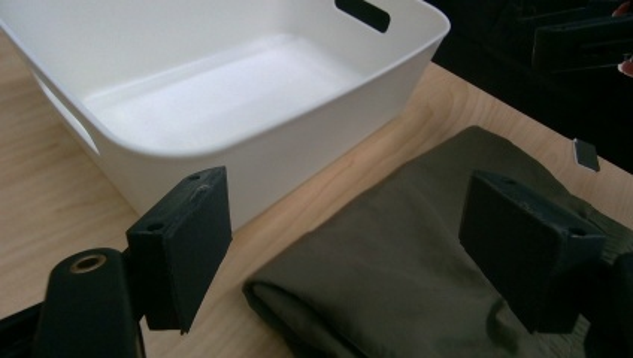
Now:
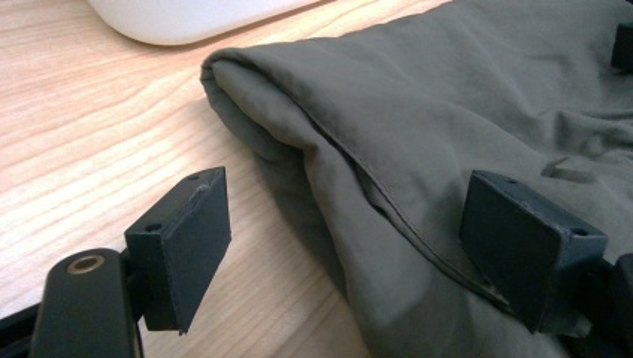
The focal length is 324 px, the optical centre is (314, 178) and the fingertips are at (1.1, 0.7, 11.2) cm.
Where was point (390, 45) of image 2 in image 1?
[366, 218]
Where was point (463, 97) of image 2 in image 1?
[426, 255]
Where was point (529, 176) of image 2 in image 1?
[477, 326]
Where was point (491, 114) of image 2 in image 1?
[446, 267]
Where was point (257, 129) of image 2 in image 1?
[287, 327]
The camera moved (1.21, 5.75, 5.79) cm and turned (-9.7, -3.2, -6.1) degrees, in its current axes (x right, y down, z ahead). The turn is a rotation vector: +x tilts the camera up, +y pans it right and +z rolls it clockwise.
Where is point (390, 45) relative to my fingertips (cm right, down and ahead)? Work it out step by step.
Same point in image 1: (366, 218)
Lens distortion: small
Corrected for the turn = (366, 218) rotated by (9.7, 3.2, 6.1) degrees = (383, 169)
Shift in y = 169 - 45 = 124 px
Pixels from centre = 169 - 178 = -9 px
Depth = (focal length * move down - pixels from centre * move ahead) / shift = (324 * 5.75 - (-9) * 5.79) / 124 = (1863 - (-52.11)) / 124 = 1915.11 / 124 = 15.4 cm
Right of the camera = (x - centre x) * depth / focal length = (390 - 314) * 15.4 / 324 = 3.6 cm
Down from the camera = (y - centre y) * depth / focal length = (45 - 178) * 15.4 / 324 = -6.3 cm
From the fingertips = (right, down, depth) - fingertips = (3.6, -6.3, 15.4) - (1.1, 0.7, 11.2) = (2.5, -7.0, 4.2) cm
Between the fingers? no
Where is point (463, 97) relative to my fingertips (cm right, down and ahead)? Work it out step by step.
Same point in image 1: (426, 255)
Lens distortion: small
Corrected for the turn = (426, 255) rotated by (9.7, 3.2, 6.1) degrees = (437, 212)
Shift in y = 212 - 97 = 115 px
Pixels from centre = 212 - 178 = 34 px
Depth = (focal length * move down - pixels from centre * move ahead) / shift = (324 * 5.75 - 34 * 5.79) / 115 = (1863 - 196.86) / 115 = 1666.14 / 115 = 14.5 cm
Right of the camera = (x - centre x) * depth / focal length = (463 - 314) * 14.5 / 324 = 6.7 cm
Down from the camera = (y - centre y) * depth / focal length = (97 - 178) * 14.5 / 324 = -3.6 cm
From the fingertips = (right, down, depth) - fingertips = (6.7, -3.6, 14.5) - (1.1, 0.7, 11.2) = (5.6, -4.3, 3.3) cm
Between the fingers? no
